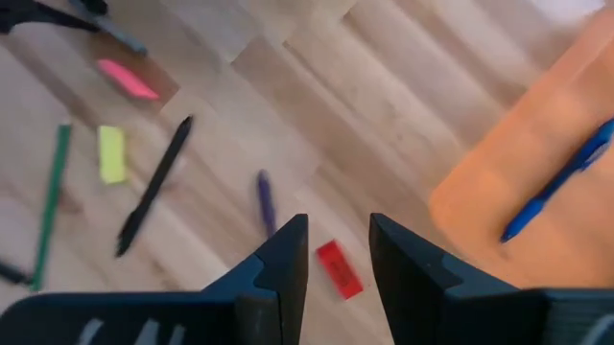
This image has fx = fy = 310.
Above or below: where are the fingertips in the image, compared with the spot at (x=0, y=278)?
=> In the image, the fingertips are above the spot at (x=0, y=278).
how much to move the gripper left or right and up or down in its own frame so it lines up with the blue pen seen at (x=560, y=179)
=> The sideways and vertical offset from the gripper's axis to the blue pen seen at (x=560, y=179) is 19 centimeters right and 4 centimeters down.
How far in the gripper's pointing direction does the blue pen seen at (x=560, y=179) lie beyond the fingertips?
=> That'd be 14 centimeters.
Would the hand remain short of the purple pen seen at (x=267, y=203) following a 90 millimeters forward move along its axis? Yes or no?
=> Yes
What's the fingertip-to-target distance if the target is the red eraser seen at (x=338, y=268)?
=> I estimate 17 centimeters.
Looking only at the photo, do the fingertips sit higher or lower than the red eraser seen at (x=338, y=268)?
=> In the photo, the fingertips appear higher than the red eraser seen at (x=338, y=268).
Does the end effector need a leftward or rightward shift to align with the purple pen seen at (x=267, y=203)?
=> From what I can see, left.
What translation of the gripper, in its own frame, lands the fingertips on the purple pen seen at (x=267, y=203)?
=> The fingertips will meet the purple pen seen at (x=267, y=203) after a gripper-frame move of 5 centimeters left, 6 centimeters down and 15 centimeters forward.
